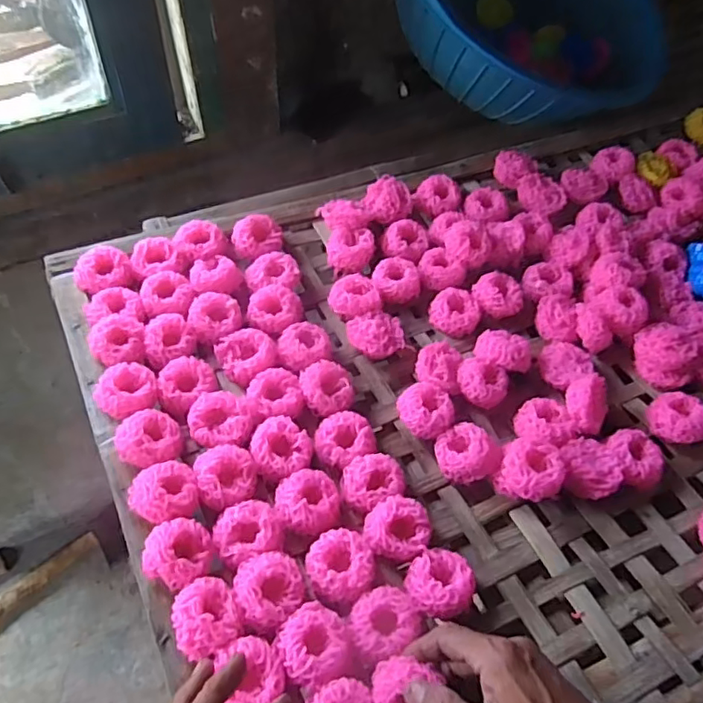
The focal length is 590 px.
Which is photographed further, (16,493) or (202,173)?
(16,493)

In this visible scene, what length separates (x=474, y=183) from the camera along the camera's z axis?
746 millimetres

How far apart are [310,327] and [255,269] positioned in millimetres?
93

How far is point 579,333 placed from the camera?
598 millimetres

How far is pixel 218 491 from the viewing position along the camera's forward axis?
0.479m

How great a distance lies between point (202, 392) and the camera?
0.524 meters

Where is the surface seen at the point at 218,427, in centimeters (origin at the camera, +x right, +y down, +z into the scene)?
(-11.5, 6.6, 51.4)

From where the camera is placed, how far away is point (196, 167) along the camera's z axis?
895 millimetres

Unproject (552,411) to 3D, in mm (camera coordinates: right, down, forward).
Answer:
(186, 55, 548)

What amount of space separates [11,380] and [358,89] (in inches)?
29.34

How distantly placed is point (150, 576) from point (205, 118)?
2.092ft

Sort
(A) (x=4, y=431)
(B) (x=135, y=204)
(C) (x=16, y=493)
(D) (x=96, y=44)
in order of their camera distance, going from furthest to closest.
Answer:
(C) (x=16, y=493) > (A) (x=4, y=431) > (B) (x=135, y=204) > (D) (x=96, y=44)

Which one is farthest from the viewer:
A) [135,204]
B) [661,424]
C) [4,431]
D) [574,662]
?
[4,431]

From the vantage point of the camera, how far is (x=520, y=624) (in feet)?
1.498

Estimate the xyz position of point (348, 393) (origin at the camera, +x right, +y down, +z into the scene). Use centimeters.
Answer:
(-0.3, 3.9, 54.9)

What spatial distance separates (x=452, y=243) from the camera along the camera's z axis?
0.652m

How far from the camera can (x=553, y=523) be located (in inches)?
20.03

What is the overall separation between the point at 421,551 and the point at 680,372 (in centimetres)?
31.1

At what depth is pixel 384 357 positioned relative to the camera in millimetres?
583

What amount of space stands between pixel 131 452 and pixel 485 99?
62.7cm

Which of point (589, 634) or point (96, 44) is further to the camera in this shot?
point (96, 44)

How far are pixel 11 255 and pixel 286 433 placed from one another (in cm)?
54.6

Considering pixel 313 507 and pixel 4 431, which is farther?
pixel 4 431
